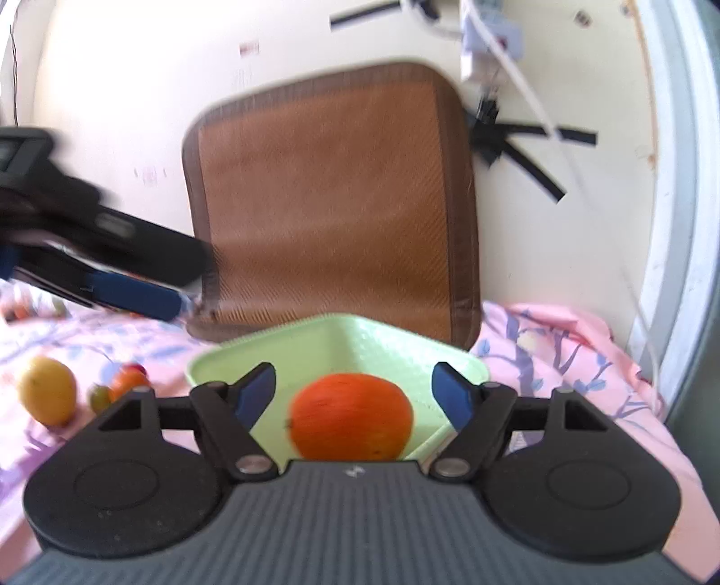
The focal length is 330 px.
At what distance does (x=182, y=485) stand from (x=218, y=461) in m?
0.014

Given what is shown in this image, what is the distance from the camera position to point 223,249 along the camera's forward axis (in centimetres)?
44.9

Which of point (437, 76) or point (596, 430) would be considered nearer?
point (596, 430)

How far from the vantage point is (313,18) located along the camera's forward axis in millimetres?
335

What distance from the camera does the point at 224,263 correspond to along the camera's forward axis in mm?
454

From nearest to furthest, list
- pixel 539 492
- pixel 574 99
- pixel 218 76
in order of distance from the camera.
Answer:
pixel 539 492
pixel 574 99
pixel 218 76

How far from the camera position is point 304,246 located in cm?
41.0

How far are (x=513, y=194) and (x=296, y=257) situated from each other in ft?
0.902

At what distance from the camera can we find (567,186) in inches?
12.92

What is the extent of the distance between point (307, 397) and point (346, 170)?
278 mm

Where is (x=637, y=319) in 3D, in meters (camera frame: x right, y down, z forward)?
(0.389, 0.039, 0.336)

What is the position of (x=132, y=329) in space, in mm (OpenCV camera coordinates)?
(-312, 55, 401)

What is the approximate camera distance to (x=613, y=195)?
0.313 metres

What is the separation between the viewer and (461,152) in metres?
0.333

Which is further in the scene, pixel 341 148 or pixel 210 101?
pixel 210 101

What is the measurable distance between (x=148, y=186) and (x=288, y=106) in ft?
0.945

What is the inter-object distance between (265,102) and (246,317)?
0.287 meters

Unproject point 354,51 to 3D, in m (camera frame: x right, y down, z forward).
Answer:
(0.002, -0.296, 0.340)

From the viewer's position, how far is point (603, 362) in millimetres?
288

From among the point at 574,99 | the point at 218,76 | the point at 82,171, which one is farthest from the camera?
the point at 82,171

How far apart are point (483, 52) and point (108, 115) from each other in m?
0.640

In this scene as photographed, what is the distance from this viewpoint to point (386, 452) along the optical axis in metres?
0.166

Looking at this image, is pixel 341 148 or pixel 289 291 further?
pixel 289 291
